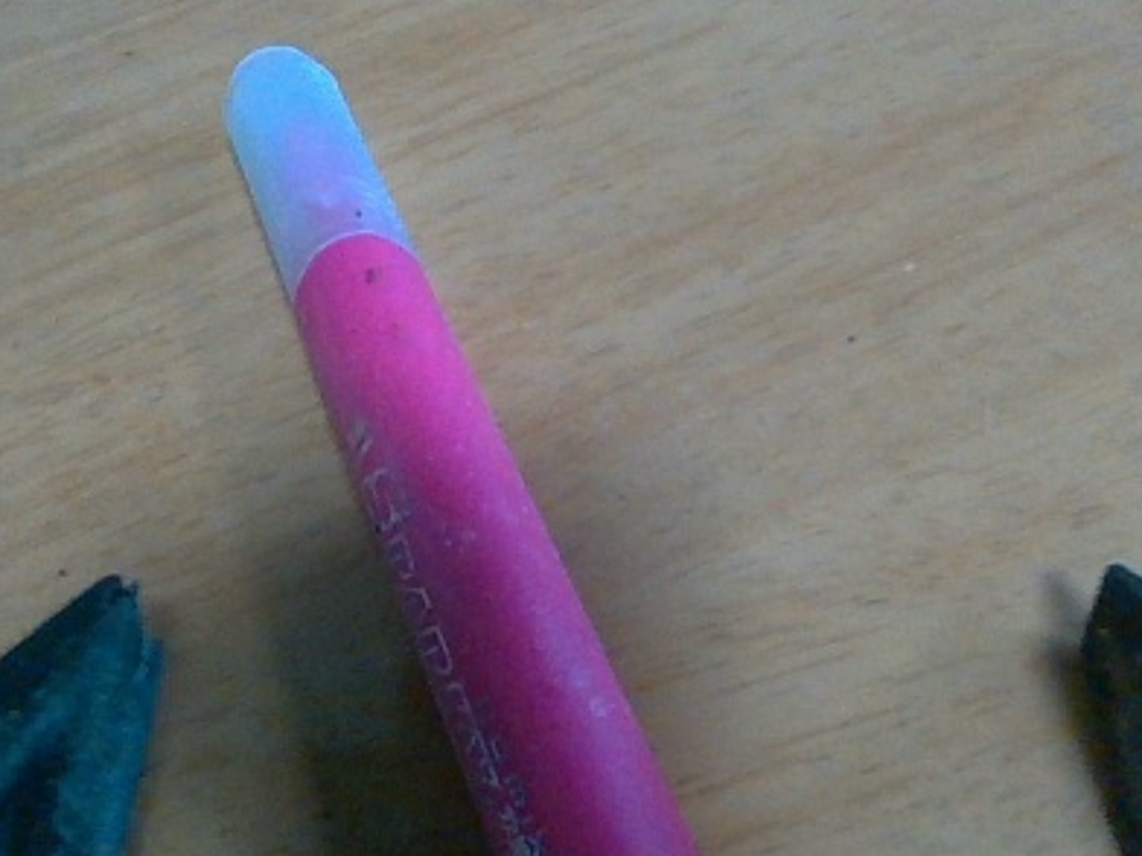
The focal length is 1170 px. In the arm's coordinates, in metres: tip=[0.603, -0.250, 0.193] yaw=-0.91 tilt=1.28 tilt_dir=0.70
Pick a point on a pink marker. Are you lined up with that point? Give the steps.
Pink marker: at (464, 586)
Spot straight below the gripper: (590, 639)
Offset right in the picture ≈ -0.010 m
Offset up in the picture ≈ 0.003 m
Picture right, in the arm's axes = (cos(yaw), sin(yaw)) = (cos(-0.91), sin(-0.91)) = (0.614, -0.790)
Picture up, in the arm's axes = (-sin(yaw), cos(yaw)) = (0.790, 0.614)
Move = offset right × picture right + offset up × picture up = -0.010 × (0.614, -0.790) + 0.003 × (0.790, 0.614) = (-0.004, 0.010) m
Target = tip + move = (0.603, -0.250) + (-0.004, 0.010) = (0.599, -0.240) m
Length of the move = √((-0.004)² + 0.010²) = 0.011 m
Lined up (within 0.02 m)? 0.011 < 0.02, so yes
